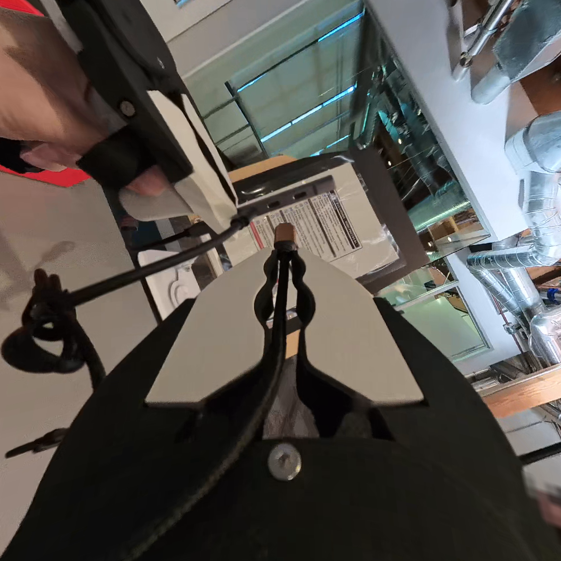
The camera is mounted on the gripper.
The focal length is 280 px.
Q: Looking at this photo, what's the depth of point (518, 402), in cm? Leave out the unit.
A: 243.9
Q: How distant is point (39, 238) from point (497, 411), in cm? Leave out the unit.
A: 330.6
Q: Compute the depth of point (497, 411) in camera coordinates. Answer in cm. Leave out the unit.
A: 247.6
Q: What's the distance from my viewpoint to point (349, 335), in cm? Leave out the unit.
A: 8.2
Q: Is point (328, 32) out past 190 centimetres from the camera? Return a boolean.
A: True
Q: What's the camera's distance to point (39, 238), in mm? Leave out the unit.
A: 354
